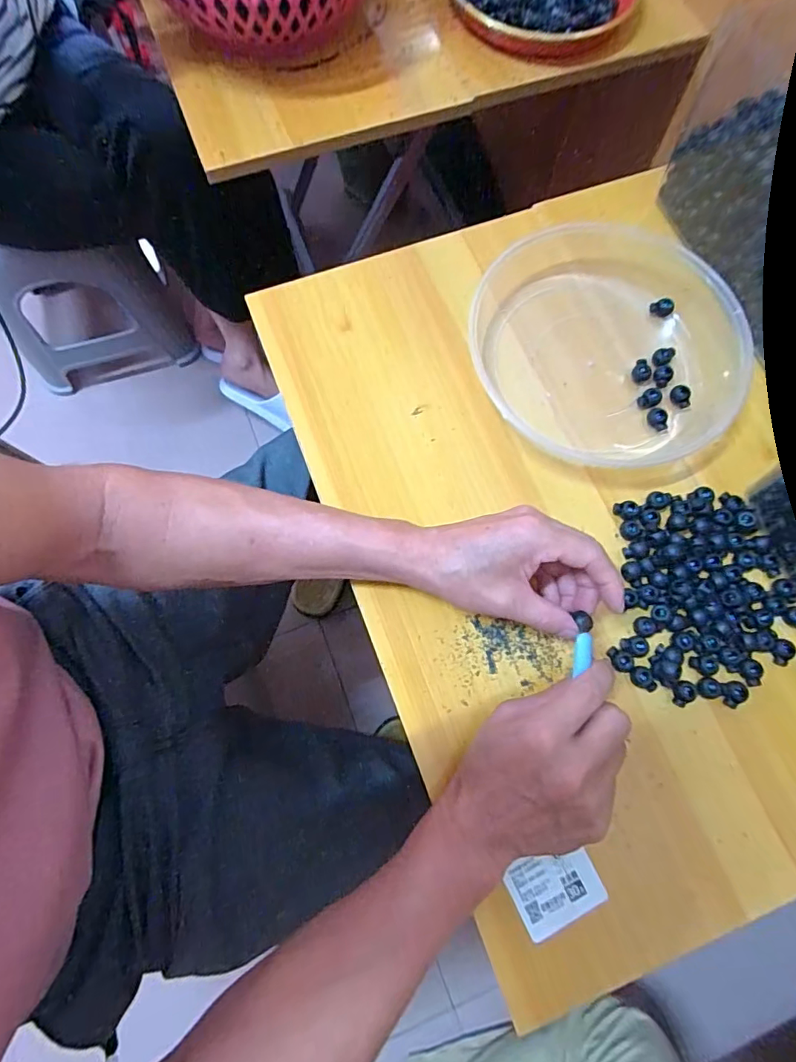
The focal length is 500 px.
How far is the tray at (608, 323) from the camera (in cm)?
42.9
